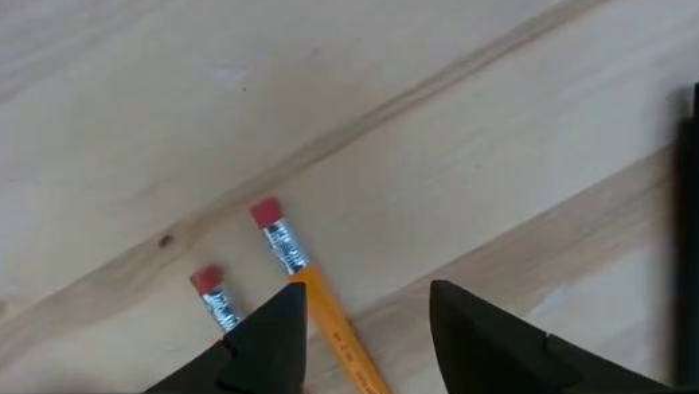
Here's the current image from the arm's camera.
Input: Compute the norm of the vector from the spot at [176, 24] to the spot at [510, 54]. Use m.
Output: 0.082 metres.
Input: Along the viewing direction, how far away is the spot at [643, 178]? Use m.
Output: 0.124 metres.
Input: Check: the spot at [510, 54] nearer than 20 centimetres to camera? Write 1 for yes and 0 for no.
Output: 1
